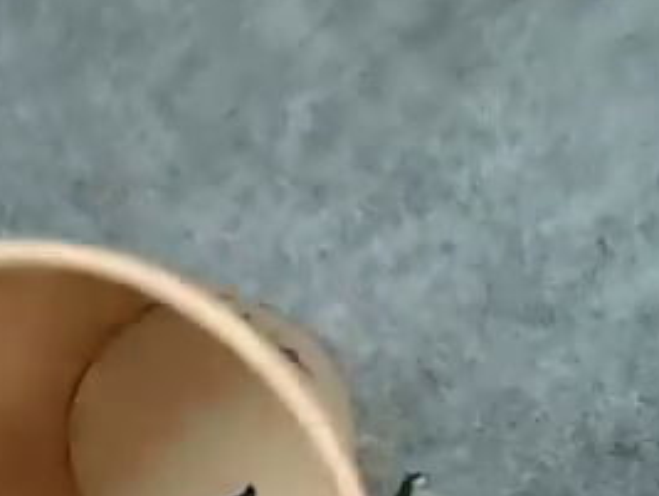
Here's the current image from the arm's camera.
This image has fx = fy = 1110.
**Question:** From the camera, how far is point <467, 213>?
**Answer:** 19.1 centimeters.

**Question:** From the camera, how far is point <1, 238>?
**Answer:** 20.7 centimeters.

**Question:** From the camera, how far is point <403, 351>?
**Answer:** 19.5 centimeters.

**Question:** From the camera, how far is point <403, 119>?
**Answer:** 19.2 centimeters.

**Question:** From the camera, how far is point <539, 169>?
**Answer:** 18.9 centimeters.

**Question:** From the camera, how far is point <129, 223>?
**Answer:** 20.2 centimeters.

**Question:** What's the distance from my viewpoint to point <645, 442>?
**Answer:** 19.0 centimeters.

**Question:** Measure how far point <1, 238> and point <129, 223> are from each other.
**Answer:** 2.5 centimeters.

